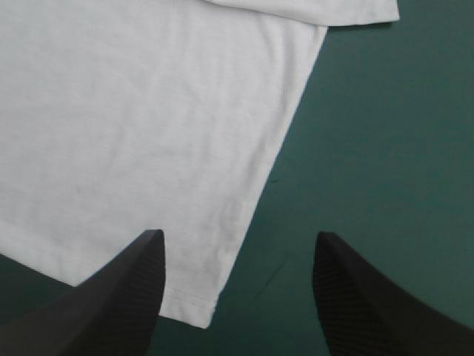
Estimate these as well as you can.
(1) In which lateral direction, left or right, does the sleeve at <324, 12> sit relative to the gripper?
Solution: right
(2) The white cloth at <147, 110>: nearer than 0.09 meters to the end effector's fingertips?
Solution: no
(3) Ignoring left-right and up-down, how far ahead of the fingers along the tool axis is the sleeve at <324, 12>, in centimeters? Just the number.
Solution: 22.5
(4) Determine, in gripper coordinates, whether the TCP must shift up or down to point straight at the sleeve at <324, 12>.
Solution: up
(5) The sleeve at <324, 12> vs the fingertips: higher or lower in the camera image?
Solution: higher
